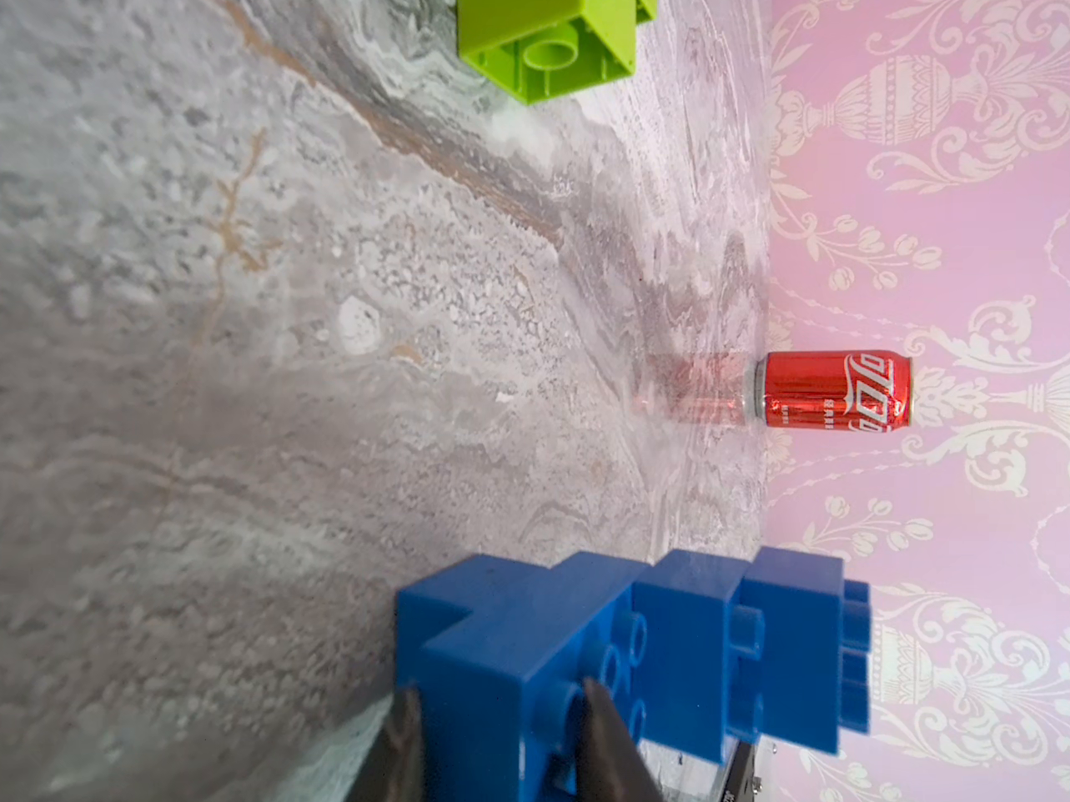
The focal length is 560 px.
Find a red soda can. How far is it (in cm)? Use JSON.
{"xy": [822, 388], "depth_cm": 47.6}
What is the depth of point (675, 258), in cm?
28.4
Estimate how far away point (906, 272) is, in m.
0.578
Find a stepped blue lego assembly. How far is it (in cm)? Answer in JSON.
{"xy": [722, 645], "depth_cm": 11.1}
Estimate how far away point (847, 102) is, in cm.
59.3
